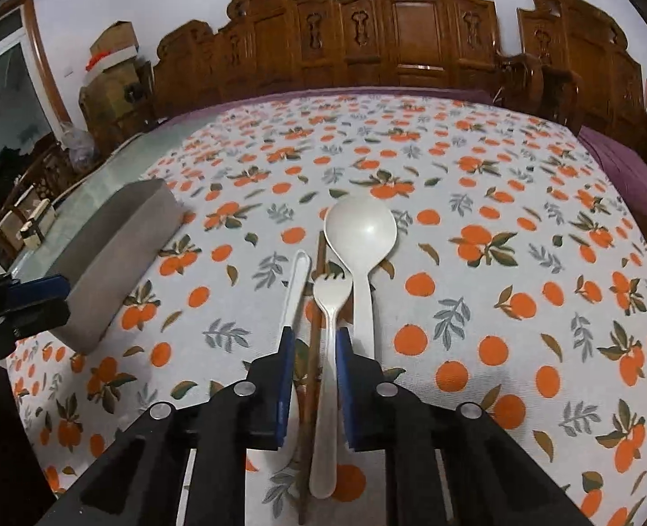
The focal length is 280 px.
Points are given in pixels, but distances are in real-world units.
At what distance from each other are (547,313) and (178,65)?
208.9 cm

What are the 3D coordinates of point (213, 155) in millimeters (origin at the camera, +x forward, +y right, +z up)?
(419, -187, 184)

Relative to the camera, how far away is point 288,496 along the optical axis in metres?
0.104

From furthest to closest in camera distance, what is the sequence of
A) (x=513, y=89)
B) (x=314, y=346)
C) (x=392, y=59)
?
(x=392, y=59) > (x=513, y=89) > (x=314, y=346)

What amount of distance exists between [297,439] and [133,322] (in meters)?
0.179

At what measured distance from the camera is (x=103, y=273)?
0.639 ft

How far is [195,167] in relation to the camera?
0.403m

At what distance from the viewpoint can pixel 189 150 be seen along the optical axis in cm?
48.1

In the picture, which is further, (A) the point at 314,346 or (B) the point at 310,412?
(A) the point at 314,346

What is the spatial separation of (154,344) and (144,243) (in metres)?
0.113

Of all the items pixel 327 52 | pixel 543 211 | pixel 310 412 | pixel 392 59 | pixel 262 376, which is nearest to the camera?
pixel 262 376

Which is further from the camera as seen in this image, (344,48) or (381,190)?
(344,48)

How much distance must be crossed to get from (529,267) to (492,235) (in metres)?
0.043

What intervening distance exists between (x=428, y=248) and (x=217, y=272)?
0.173 metres

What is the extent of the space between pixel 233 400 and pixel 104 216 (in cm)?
35.4

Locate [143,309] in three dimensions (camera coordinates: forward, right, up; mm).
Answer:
(209, -163, -42)

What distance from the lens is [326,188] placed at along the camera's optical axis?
27.9 cm

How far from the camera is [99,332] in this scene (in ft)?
0.623

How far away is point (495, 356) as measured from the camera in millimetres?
137

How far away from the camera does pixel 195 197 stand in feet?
1.075

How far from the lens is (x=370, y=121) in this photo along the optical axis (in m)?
0.401

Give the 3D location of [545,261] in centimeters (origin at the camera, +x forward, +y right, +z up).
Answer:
(17.2, 18.3, 0.2)
